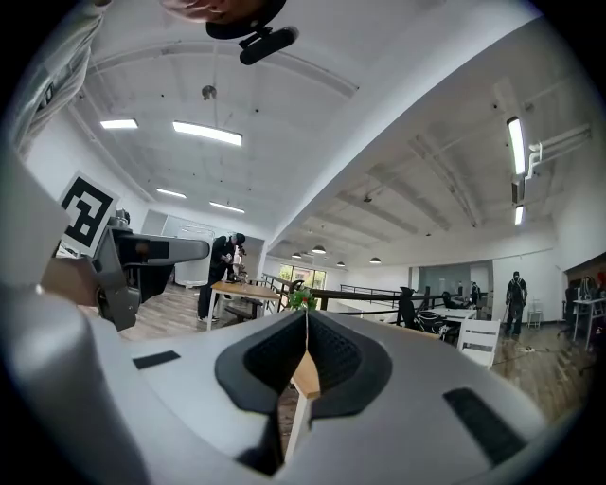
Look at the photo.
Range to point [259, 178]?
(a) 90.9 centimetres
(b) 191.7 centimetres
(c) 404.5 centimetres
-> c
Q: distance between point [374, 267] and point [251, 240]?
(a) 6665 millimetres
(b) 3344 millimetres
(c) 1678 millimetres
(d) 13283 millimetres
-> a
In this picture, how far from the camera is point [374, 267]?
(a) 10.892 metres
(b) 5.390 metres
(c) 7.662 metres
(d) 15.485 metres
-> c
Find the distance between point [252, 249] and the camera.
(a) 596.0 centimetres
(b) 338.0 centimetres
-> a
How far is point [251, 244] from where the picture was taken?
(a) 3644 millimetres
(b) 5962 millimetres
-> b
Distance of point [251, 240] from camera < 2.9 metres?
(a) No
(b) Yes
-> a
